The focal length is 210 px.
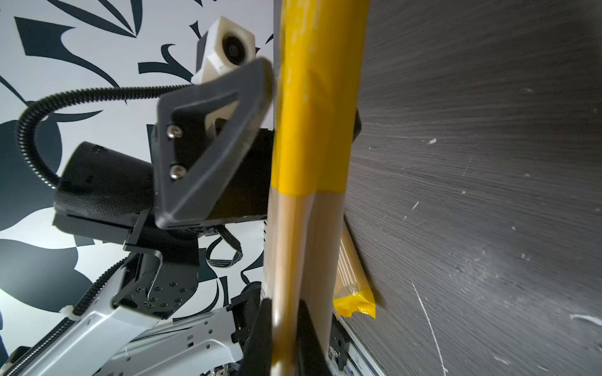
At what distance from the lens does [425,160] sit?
191 mm

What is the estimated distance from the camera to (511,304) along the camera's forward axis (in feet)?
0.479

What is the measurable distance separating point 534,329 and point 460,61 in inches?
7.10

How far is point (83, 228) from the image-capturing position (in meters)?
0.153

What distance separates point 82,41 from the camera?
41.1cm

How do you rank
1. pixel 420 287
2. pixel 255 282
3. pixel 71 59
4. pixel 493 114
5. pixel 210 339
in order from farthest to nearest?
pixel 255 282, pixel 71 59, pixel 210 339, pixel 420 287, pixel 493 114

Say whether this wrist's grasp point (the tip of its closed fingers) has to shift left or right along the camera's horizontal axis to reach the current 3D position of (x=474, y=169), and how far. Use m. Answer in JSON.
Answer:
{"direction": "right", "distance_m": 0.141}

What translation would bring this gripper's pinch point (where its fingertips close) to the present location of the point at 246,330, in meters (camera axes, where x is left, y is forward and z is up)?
(0.064, 0.233, -0.153)

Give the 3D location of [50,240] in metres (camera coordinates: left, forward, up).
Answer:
(0.521, 0.461, -0.103)

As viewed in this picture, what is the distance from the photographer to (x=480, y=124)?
0.504 feet

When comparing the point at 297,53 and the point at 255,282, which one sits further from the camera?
the point at 255,282

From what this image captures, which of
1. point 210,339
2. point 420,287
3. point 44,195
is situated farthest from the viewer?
point 44,195

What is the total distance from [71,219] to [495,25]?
315 millimetres

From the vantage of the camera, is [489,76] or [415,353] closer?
[489,76]

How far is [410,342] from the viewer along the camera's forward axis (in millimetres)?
222

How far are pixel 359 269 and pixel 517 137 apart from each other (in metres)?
0.194

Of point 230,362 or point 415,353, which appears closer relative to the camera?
point 415,353

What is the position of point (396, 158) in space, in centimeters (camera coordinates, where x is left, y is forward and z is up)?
(-11.2, 21.9, 3.1)

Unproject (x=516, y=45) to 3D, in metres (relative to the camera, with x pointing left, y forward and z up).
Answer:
(-0.144, 0.134, 0.086)

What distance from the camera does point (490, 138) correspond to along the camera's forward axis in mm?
149

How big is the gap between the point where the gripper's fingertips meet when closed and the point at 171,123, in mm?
105

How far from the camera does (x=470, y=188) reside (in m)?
0.162

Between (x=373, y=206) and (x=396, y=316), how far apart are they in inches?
4.63

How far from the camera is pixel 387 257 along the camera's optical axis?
0.242 metres

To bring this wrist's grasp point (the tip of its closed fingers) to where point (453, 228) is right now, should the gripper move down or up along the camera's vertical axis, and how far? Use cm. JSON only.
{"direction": "up", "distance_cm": 2.1}

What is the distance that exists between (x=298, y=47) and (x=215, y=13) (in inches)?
22.52

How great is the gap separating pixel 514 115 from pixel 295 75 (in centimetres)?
16.2
